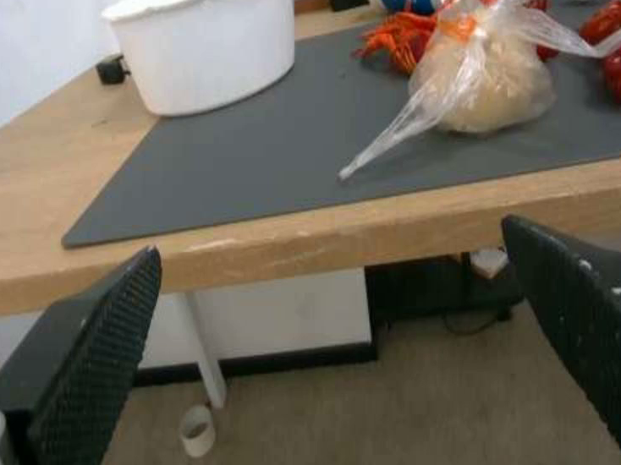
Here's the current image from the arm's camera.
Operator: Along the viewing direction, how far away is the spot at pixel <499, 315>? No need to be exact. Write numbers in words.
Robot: Forty-eight inches
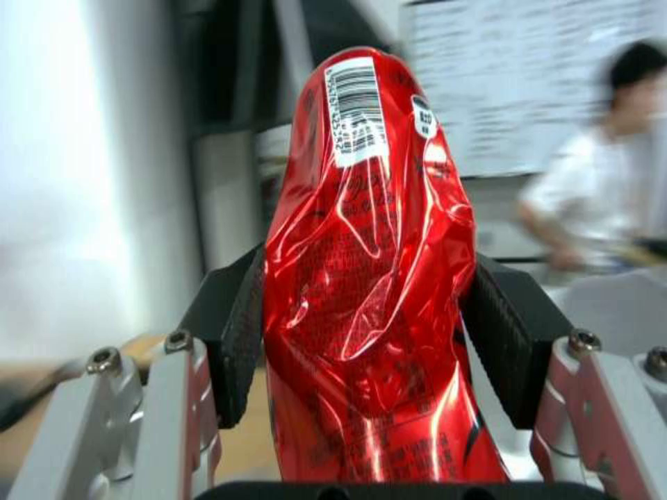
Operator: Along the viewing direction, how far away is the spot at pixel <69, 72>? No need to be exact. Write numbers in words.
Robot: Twenty-six inches
